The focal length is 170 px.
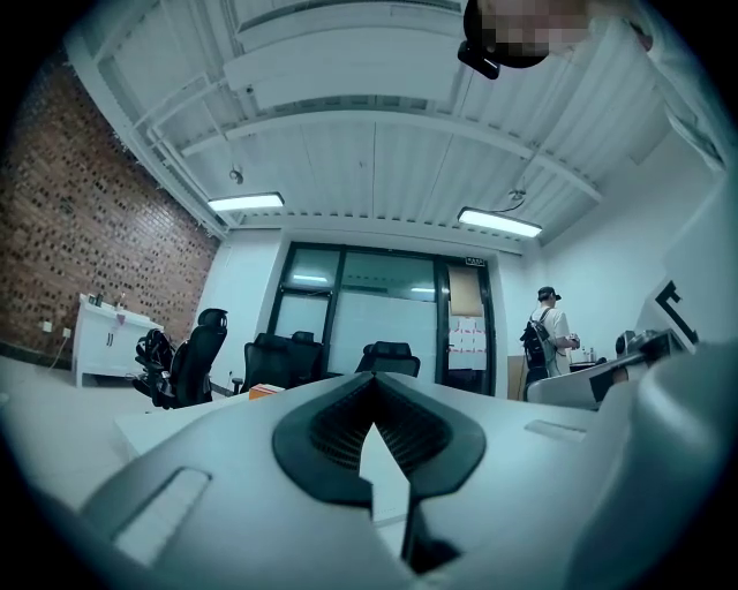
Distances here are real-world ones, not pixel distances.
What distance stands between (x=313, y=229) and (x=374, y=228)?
3.095 ft

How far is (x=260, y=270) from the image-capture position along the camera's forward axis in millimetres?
2354

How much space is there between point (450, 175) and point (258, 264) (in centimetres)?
286.6

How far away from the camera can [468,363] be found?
226.0 cm

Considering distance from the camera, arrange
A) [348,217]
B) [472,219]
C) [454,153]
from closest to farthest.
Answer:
[454,153], [472,219], [348,217]

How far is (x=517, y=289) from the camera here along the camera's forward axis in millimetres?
2311

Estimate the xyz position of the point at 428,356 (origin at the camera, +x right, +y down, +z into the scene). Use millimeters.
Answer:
(813, 961, 2316)

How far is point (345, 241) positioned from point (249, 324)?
6.249ft

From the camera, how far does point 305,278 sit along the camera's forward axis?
2.67 metres

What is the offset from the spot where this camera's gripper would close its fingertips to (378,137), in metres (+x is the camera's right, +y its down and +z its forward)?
(0.065, -1.533, 1.259)

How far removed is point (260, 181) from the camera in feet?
6.19

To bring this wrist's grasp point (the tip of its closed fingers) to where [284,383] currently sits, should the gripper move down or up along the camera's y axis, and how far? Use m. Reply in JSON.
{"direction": "down", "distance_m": 0.856}

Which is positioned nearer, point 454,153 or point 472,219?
point 454,153

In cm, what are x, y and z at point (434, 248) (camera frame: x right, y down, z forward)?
(101.3, -66.6, 267.0)

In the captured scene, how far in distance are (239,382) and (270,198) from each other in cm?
184.5

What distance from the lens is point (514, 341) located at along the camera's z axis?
6.718 ft

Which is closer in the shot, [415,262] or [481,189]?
[481,189]

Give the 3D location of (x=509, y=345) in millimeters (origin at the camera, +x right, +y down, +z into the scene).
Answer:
(1968, 798, 2038)

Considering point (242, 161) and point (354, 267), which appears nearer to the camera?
point (242, 161)

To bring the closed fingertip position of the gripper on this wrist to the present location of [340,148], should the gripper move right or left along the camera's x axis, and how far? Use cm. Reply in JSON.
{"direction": "left", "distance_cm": 32.6}

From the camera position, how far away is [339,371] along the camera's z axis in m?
2.23

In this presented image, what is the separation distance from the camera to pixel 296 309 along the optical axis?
8.197 ft

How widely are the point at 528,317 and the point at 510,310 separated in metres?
0.39

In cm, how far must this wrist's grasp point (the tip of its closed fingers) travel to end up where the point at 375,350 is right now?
151.0

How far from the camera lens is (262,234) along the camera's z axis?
2576mm

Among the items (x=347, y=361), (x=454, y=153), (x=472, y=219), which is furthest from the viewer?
(x=347, y=361)

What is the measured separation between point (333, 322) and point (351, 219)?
1574mm
